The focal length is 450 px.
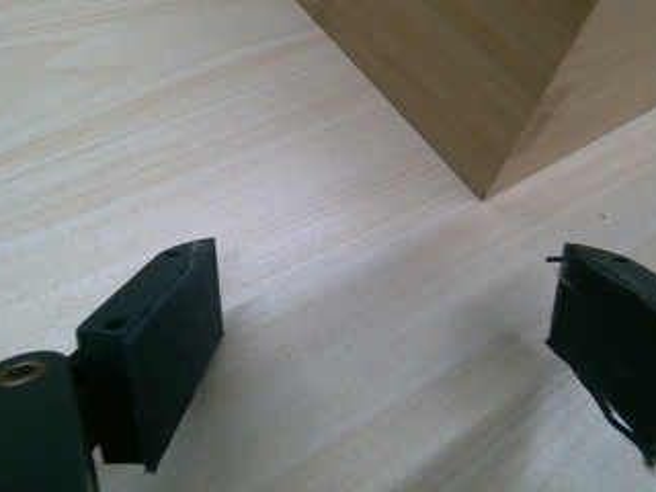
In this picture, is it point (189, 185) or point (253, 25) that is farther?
point (253, 25)

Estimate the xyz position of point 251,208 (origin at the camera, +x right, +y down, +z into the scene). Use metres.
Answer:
(-0.021, -0.010, 0.122)

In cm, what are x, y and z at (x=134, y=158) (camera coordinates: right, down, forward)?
(-5.5, -2.5, 12.9)

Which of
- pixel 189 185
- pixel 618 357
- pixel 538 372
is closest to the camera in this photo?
pixel 618 357

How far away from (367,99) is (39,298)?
10.7 cm

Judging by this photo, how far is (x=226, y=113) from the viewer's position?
5.49 inches

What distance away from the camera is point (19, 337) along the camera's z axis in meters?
0.10

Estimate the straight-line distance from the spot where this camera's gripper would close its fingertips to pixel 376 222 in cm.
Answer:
1.6

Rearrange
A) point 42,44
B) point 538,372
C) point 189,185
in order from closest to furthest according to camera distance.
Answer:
point 538,372 < point 189,185 < point 42,44

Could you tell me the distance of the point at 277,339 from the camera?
0.10 meters

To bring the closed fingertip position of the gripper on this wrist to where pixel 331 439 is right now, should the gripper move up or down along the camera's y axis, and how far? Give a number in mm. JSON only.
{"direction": "down", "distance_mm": 33}

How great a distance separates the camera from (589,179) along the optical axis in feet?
0.43

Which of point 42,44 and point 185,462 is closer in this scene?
point 185,462

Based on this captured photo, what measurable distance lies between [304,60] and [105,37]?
0.07 meters

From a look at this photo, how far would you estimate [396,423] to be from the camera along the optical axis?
9.5cm

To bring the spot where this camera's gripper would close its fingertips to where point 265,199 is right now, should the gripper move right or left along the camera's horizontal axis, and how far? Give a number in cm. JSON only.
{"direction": "left", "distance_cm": 3.2}

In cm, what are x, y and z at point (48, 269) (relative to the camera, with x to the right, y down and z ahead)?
(-6.8, 0.6, 11.1)

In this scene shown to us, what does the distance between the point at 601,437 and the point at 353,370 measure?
2.22 inches

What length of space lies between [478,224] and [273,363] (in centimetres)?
6.6

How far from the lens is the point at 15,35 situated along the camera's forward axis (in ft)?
0.51

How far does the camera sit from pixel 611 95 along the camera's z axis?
0.369 ft

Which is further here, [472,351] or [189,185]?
[189,185]

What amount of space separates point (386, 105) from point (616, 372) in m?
0.10

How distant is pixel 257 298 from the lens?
109 mm

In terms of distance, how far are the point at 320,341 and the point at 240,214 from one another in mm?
41

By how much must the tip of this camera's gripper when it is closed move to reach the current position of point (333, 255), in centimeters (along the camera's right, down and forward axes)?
(-1.4, -0.5, 0.2)

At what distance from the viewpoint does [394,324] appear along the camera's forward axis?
10.6 centimetres
